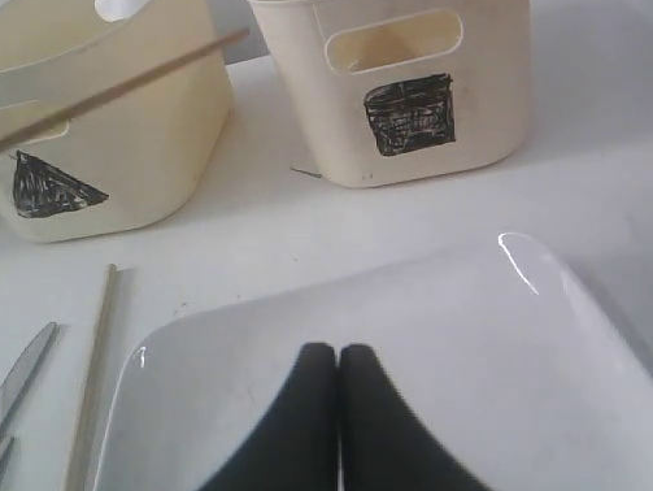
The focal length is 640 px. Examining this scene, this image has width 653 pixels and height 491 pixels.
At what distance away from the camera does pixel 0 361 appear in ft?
1.287

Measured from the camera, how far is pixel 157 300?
39.4 cm

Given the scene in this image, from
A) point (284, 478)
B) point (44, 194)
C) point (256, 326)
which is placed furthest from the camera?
point (44, 194)

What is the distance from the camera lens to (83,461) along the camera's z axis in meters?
0.310

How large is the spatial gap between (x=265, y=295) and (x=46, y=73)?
0.174m

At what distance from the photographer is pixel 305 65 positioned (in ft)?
1.143

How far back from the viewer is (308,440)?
0.083m

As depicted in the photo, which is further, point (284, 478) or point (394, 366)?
point (394, 366)

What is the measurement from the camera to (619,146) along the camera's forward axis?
0.381 m

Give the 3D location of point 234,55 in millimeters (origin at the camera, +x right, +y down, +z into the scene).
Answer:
(-99, -204, 681)

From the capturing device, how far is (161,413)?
12.43 inches

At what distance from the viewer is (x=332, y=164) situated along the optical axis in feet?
1.333

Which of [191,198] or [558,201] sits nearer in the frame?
[558,201]

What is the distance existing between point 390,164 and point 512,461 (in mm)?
198

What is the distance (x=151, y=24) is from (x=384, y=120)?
0.530ft

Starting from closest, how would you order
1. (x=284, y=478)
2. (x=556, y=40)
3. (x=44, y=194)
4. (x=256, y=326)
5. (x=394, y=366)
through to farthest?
(x=284, y=478)
(x=394, y=366)
(x=256, y=326)
(x=44, y=194)
(x=556, y=40)

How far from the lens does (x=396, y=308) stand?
32.6 cm

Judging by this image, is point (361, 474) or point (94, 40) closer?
point (361, 474)

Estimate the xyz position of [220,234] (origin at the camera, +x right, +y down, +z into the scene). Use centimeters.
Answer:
(-7.2, -0.8, 43.0)

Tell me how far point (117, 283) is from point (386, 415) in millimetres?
361

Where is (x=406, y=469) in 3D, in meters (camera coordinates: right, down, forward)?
(0.009, 0.026, 0.075)

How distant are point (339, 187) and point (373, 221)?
0.052 metres

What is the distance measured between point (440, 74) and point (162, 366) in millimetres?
214
